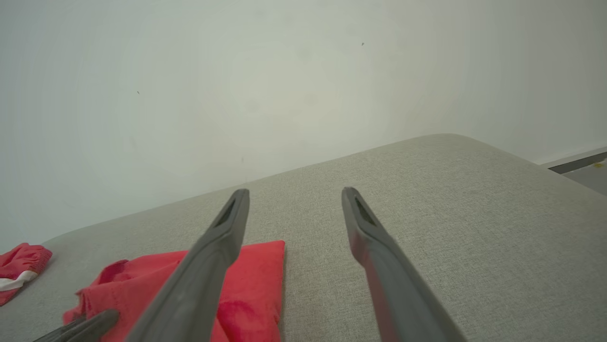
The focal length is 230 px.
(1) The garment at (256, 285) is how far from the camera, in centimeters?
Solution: 21
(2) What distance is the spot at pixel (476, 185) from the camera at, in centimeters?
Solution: 30
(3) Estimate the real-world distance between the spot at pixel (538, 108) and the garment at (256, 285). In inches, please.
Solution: 34
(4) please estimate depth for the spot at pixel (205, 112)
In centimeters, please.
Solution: 59
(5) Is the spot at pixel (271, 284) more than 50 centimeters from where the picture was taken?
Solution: no
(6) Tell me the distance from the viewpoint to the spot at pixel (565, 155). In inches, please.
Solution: 27
